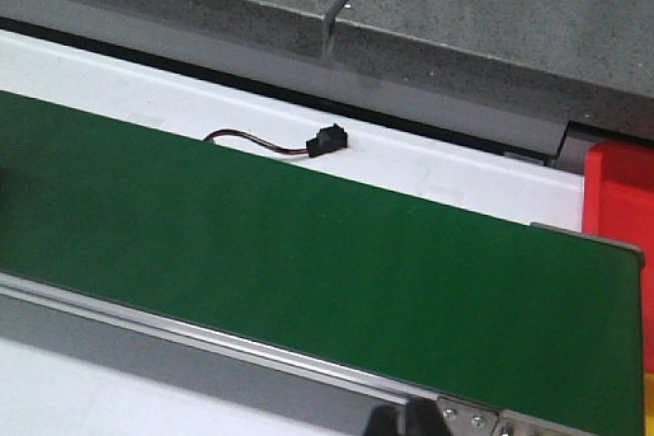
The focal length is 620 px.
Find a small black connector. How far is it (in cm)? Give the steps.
Location: (330, 137)
Opposite edges: (306, 147), (346, 134)
Apparent span = √((346 - 306)² + (147 - 134)²) = 42 px
True span ≈ 3.8 cm
Distance = focal length × true span / apparent span = 620 × 3.8 / 42 = 56.1 cm
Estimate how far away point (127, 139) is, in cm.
43.7
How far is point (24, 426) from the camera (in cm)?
36.5
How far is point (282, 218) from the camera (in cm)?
40.3
